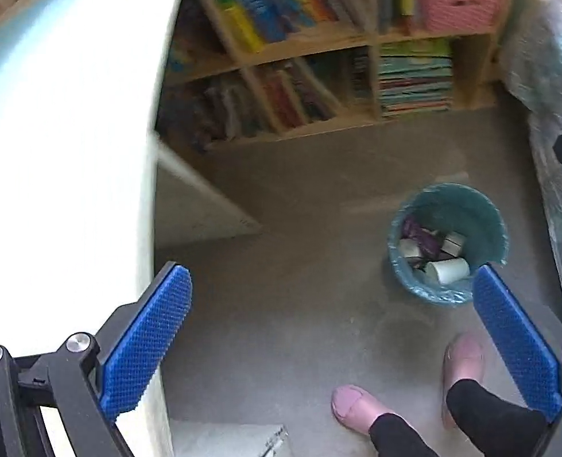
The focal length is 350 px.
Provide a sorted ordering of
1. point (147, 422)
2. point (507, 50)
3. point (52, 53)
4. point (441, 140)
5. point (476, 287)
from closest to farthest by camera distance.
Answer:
point (476, 287) → point (147, 422) → point (52, 53) → point (507, 50) → point (441, 140)

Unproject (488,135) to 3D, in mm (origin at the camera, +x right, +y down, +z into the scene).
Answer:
(616, -263, 898)

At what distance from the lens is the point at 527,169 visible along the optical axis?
847 millimetres

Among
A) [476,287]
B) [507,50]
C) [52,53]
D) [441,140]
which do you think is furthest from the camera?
[441,140]

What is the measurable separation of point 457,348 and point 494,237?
33.1 centimetres

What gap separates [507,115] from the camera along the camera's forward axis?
890 millimetres

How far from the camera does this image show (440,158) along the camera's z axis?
92.6cm

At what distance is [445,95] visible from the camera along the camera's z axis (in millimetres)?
861

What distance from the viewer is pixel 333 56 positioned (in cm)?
97.4

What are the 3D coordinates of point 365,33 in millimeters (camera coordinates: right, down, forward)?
(161, -385, 611)

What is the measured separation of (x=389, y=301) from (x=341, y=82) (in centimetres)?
66.0

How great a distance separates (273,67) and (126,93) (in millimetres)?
585

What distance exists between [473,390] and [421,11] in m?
0.817

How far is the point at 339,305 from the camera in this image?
91.0 cm

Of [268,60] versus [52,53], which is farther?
[268,60]

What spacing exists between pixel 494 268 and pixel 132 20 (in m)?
0.364

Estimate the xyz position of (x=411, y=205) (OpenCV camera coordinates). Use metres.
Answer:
(0.253, -0.042, 0.659)

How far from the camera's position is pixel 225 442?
73.6cm

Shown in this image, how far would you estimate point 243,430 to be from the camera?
827 mm

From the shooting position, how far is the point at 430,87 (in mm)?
826

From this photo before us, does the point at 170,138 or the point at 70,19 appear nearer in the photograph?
the point at 70,19

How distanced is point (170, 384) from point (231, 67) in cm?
88.1

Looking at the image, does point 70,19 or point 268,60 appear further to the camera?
point 268,60
